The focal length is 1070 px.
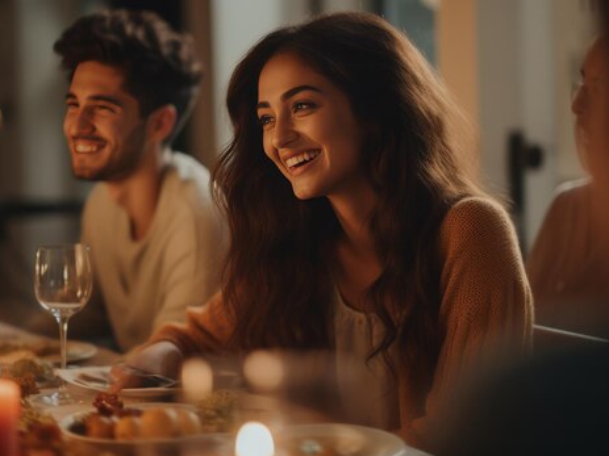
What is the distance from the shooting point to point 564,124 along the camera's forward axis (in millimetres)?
3054

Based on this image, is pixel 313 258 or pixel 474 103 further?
pixel 474 103

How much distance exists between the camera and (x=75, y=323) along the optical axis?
2.70 m

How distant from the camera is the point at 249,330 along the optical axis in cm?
191

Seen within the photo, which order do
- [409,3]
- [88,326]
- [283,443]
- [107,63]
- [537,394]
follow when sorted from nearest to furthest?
[537,394]
[283,443]
[107,63]
[88,326]
[409,3]

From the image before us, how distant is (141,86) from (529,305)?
111cm

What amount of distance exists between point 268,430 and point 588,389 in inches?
12.5

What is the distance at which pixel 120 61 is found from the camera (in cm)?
232

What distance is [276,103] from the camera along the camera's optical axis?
1.75 meters

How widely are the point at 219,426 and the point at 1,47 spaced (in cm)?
444

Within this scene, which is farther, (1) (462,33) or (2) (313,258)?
(1) (462,33)

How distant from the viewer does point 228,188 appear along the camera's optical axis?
1951 millimetres

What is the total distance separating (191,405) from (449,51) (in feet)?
5.82

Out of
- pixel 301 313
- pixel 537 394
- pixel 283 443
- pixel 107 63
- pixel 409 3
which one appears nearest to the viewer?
pixel 537 394

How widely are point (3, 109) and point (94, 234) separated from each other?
277 centimetres

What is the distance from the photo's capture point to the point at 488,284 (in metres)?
1.59

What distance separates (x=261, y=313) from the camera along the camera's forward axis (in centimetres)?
190

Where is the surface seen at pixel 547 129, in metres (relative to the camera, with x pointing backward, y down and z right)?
(-3.05, -0.28, 0.69)

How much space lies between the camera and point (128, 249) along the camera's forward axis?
262 cm

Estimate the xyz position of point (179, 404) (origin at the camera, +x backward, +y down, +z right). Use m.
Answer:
(-1.41, 0.23, -0.16)

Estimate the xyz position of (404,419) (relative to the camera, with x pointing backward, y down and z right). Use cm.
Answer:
(-175, 31, 16)

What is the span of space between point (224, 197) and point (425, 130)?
44 centimetres

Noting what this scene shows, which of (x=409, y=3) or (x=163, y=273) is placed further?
(x=409, y=3)
